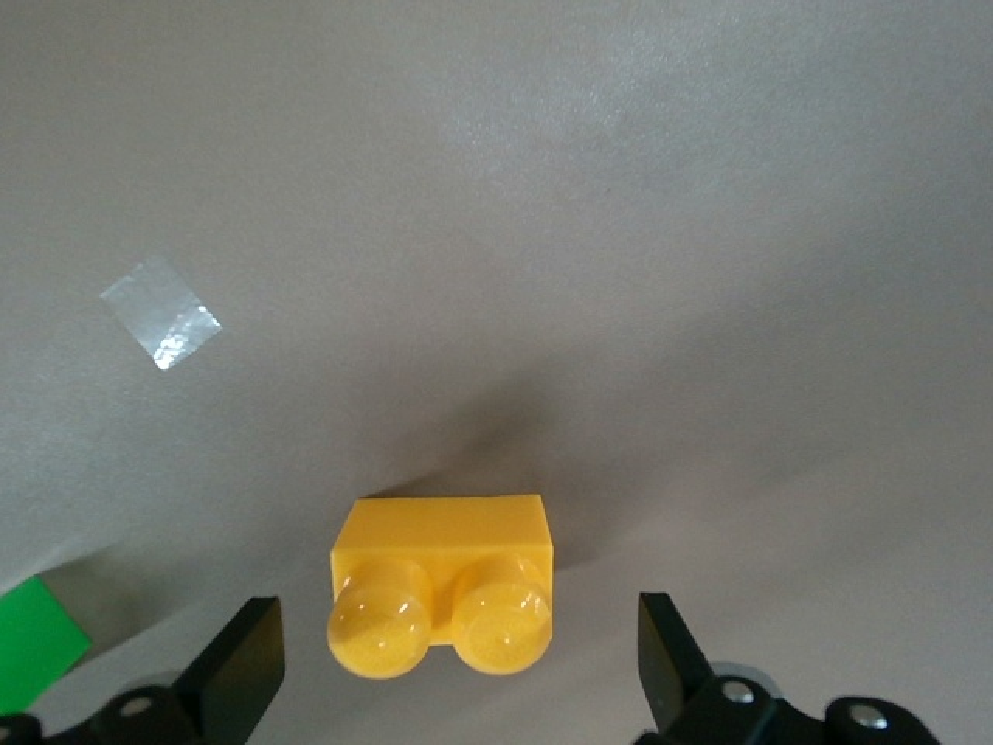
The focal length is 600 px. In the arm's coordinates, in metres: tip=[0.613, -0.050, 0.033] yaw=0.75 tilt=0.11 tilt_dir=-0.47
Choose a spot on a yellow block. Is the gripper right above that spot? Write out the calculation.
Yellow block: pixel (429, 570)
Spot straight below the gripper: (463, 606)
Offset right in the picture ≈ -0.009 m
Offset up in the picture ≈ 0.007 m
Picture right, in the arm's axes = (cos(yaw), sin(yaw)) = (cos(0.75), sin(0.75)) = (0.732, 0.682)
Picture up, in the arm's axes = (-sin(yaw), cos(yaw)) = (-0.682, 0.732)
Move = offset right · picture right + offset up · picture up = -0.009 · (0.732, 0.682) + 0.007 · (-0.682, 0.732) = (-0.011, -0.001) m
New position = tip + move = (0.613, -0.050) + (-0.011, -0.001) = (0.602, -0.051) m
Distance to move = √((-0.011)² + (-0.001)²) = 0.011 m
Lined up (within 0.02 m)? 0.011 < 0.02, so yes
